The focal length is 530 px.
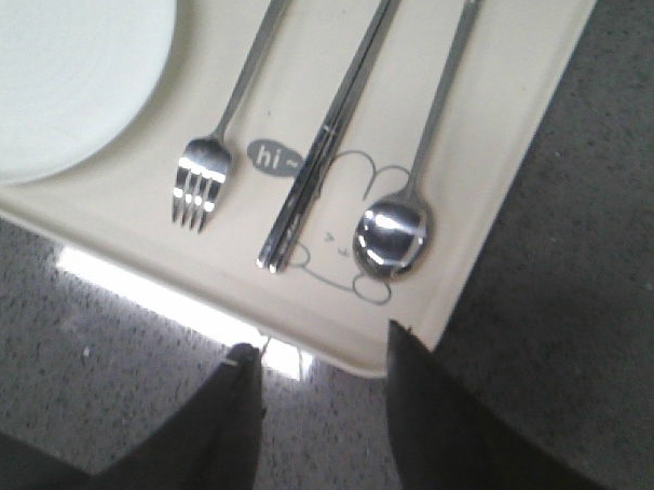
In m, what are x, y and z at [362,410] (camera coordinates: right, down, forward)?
(0.018, 0.085, 0.275)

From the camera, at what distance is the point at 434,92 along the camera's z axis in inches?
10.90

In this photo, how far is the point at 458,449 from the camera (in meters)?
0.07

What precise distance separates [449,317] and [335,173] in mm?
95

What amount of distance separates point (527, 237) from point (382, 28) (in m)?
0.13

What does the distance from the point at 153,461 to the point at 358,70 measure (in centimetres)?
24.1

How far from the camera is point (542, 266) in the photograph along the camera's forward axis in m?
0.27

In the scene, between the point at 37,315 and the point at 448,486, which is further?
the point at 37,315

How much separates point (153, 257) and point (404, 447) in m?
0.20

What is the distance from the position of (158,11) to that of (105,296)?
0.15m

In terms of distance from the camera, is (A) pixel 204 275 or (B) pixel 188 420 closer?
(B) pixel 188 420

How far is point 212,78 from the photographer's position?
0.28m

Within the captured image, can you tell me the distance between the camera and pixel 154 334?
0.28m

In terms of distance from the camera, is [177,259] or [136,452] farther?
[177,259]

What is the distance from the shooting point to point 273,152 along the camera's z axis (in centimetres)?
27.8

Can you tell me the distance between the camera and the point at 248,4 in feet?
0.91

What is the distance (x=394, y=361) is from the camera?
105 mm

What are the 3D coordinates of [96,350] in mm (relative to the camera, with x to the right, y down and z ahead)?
(-120, 55, 278)

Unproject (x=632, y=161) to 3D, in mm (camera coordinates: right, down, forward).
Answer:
(156, -43, 275)

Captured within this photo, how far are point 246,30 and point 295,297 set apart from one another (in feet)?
0.47

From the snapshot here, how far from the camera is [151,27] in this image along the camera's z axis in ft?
0.89
